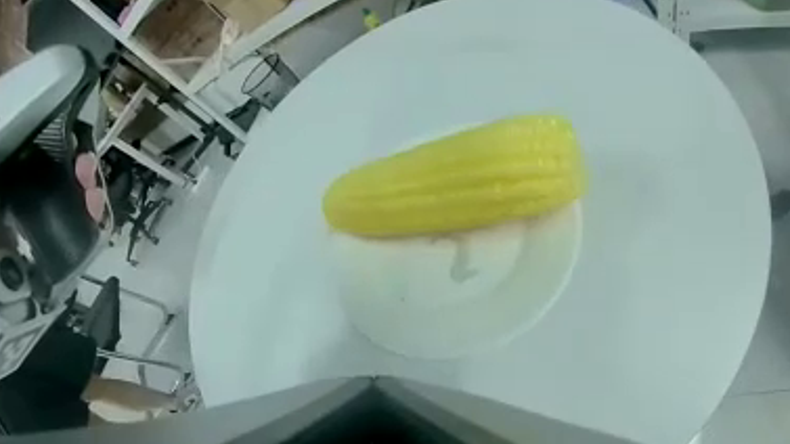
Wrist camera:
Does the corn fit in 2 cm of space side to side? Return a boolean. False
